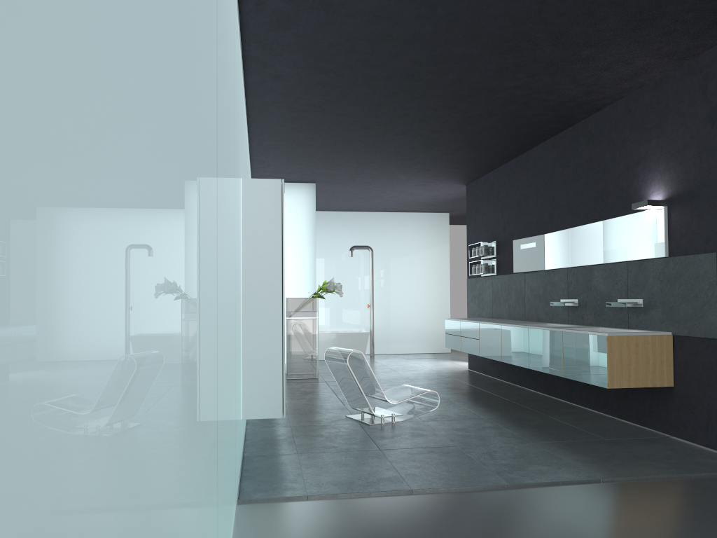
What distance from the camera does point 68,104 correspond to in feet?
1.89

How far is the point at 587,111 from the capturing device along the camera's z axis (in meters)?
7.78

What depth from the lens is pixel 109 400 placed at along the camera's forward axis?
0.73 metres

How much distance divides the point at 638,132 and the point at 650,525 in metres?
4.59

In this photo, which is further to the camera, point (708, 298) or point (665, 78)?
point (665, 78)

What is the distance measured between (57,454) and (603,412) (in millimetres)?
8047

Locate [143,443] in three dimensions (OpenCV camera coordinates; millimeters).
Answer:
(-324, 243, 937)

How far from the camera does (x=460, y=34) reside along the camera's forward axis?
5.51m

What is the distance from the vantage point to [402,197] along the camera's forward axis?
46.6ft

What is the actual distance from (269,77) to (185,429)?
18.6 feet

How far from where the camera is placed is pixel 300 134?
879 cm

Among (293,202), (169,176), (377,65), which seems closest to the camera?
(169,176)

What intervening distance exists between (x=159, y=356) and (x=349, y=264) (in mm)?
15218

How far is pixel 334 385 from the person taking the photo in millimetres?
10497

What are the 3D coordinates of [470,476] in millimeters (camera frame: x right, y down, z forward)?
(911, 1578, 5065)

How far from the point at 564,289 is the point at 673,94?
3.08 meters

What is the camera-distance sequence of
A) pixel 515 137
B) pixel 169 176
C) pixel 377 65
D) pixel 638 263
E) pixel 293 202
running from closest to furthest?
1. pixel 169 176
2. pixel 377 65
3. pixel 638 263
4. pixel 515 137
5. pixel 293 202

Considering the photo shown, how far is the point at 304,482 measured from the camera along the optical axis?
16.2 feet

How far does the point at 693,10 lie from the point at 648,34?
0.48 metres

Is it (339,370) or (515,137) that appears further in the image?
(515,137)

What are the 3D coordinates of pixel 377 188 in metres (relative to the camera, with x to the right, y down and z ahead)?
(0.39, -1.98, 13.11)

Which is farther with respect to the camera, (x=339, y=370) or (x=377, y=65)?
(x=339, y=370)

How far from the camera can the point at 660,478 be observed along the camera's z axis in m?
5.03
